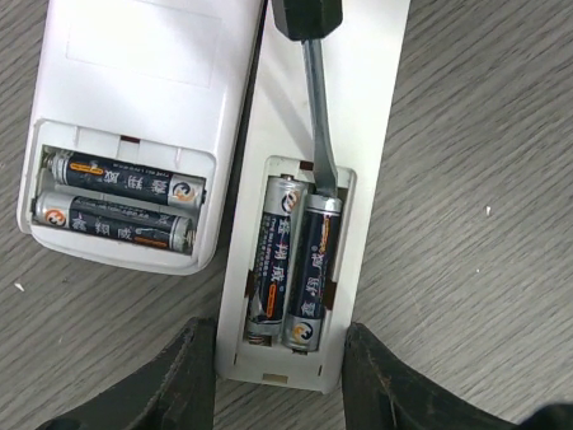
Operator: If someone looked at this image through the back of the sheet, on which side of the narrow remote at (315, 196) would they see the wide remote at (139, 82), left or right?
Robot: right
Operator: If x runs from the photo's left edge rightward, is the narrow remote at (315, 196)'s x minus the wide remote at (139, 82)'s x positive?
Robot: yes
